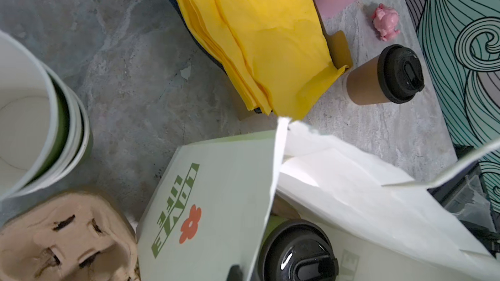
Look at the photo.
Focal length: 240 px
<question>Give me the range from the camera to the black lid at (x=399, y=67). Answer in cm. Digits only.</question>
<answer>37.1</answer>
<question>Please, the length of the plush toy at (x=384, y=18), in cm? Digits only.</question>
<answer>6.9</answer>
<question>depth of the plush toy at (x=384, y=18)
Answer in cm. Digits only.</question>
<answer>47.4</answer>
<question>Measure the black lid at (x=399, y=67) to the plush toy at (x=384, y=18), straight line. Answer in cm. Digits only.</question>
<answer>16.3</answer>
